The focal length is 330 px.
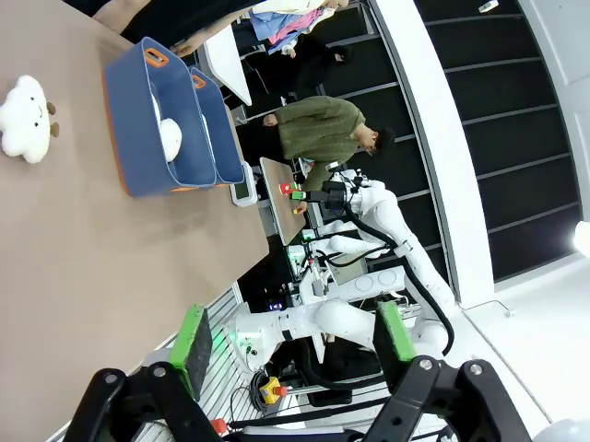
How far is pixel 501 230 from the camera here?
4.118 meters

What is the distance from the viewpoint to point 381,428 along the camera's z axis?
7.8 cm

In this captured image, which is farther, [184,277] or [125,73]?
[184,277]

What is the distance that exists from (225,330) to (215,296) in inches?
14.16

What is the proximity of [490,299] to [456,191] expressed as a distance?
1688 millimetres

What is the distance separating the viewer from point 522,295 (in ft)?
12.467

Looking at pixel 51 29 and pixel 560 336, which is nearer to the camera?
pixel 51 29

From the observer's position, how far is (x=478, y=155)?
3.988m

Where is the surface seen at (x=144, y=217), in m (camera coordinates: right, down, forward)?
(-0.259, -0.014, 0.537)

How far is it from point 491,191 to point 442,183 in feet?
2.546

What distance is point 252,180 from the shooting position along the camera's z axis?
103.6 cm

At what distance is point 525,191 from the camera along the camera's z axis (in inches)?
155.67

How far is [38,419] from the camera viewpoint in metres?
0.224

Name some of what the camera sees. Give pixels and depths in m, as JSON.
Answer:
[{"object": "baskets", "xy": [138, 110], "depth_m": 0.467}]

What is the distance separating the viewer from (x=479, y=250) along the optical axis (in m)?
4.159

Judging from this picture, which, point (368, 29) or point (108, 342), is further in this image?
point (368, 29)

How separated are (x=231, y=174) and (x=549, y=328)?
381.1cm

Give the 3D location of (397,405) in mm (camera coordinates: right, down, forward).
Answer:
(30, 53, 85)
